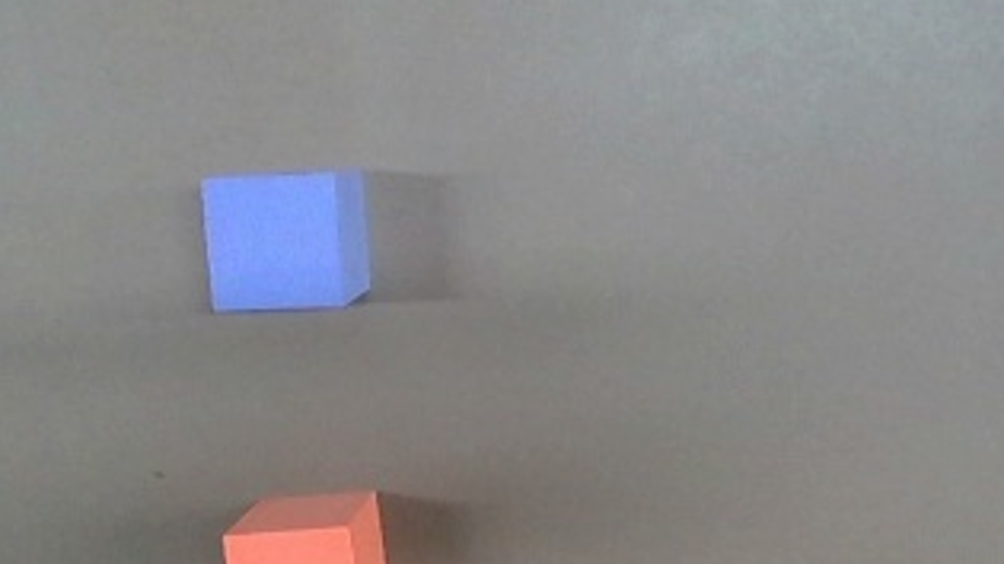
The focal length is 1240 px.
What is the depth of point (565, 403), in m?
0.629
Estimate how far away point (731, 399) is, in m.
0.625
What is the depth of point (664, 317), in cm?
61.8
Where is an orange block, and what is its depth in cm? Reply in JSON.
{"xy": [304, 559], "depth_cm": 59.0}
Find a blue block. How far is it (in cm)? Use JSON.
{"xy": [285, 234], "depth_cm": 55.6}
